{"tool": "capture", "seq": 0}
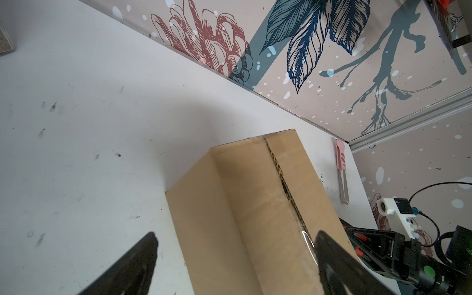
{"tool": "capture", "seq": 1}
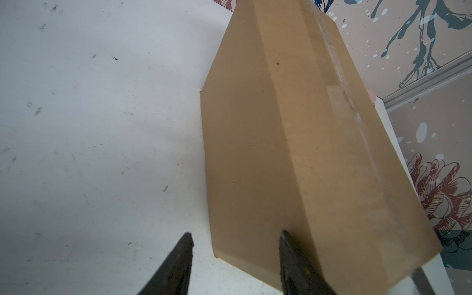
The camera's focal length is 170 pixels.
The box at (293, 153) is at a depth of 96 mm.
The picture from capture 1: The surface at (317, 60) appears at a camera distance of 140 mm.
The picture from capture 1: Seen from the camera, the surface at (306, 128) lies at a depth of 107 mm.
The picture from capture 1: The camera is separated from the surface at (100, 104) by 213 mm.
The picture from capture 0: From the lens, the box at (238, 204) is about 130 mm away.
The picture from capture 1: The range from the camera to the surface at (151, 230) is 188 mm.
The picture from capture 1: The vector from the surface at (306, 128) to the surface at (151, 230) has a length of 191 mm.
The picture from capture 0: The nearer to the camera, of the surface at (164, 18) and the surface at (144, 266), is the surface at (144, 266).
